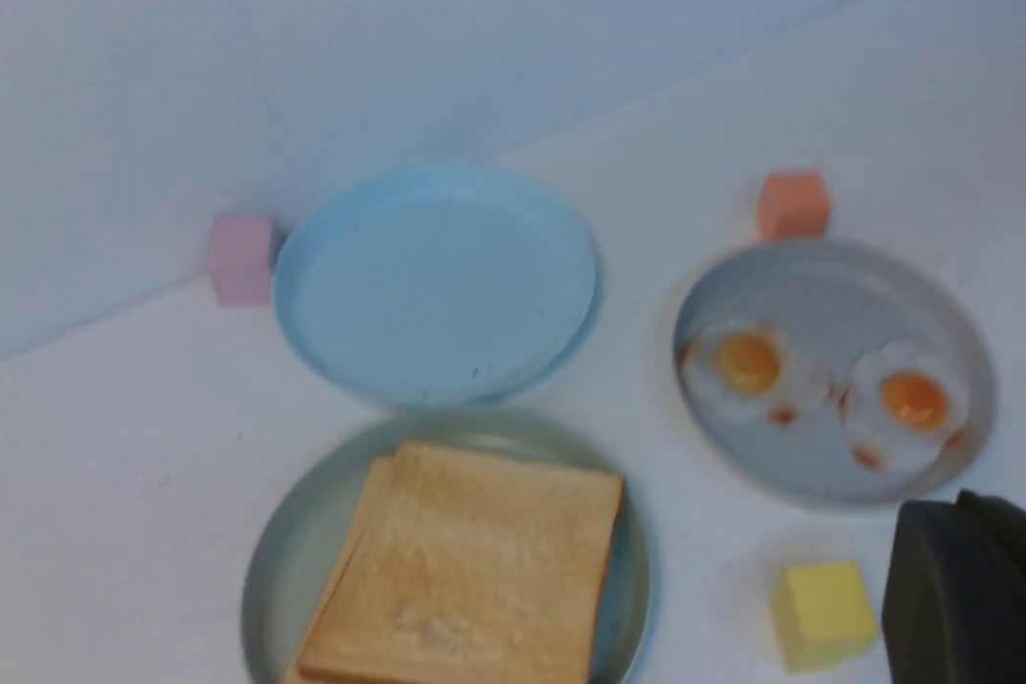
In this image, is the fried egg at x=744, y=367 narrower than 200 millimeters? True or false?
True.
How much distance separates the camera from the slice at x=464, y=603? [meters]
0.367 meters.
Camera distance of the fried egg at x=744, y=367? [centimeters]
49.7 centimeters.
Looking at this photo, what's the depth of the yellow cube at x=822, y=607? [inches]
15.2 inches.
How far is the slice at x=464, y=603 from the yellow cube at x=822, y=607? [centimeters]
15.6 centimeters.
